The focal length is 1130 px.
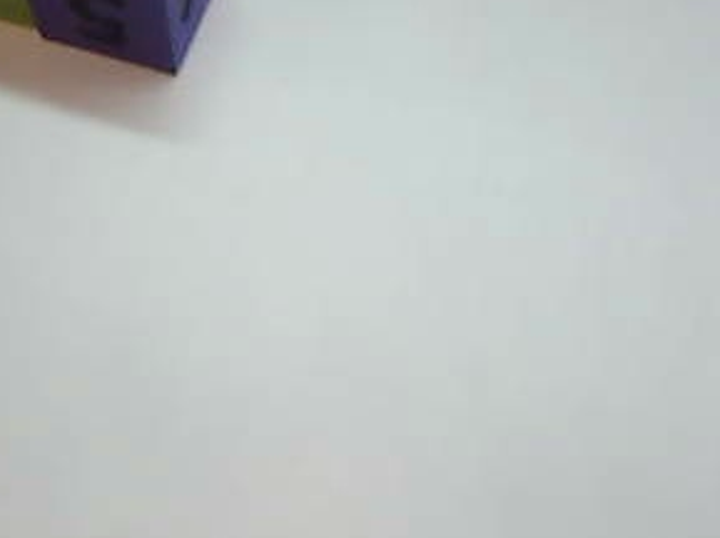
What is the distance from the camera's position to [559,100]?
1.250 feet

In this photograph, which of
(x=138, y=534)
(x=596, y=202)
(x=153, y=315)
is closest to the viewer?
(x=138, y=534)

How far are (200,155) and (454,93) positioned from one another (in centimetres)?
8.6

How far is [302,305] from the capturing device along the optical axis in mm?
347

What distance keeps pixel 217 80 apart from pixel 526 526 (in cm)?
17.3

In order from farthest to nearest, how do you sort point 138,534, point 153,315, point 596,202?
point 596,202 > point 153,315 > point 138,534

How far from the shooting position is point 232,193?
0.361 m

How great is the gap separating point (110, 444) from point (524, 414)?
121mm

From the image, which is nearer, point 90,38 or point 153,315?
point 153,315

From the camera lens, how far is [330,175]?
1.198ft

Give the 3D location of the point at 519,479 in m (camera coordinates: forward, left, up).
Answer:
(0.330, -0.045, -0.060)

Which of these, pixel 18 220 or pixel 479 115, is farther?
pixel 479 115

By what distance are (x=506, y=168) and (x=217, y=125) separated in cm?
9.4

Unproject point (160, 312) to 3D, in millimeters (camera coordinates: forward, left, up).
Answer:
(343, 61, -13)

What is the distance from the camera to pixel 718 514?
1.084 ft

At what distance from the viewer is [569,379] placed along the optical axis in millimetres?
343

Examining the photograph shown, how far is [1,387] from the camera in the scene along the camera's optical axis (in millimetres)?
330

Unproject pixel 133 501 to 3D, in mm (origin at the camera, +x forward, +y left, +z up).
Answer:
(320, 65, -67)

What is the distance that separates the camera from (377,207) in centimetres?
36.2

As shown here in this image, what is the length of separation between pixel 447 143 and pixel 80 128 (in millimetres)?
120

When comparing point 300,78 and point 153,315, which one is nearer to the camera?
point 153,315

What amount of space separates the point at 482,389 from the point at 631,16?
143 mm

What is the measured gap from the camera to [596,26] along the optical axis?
1.289ft
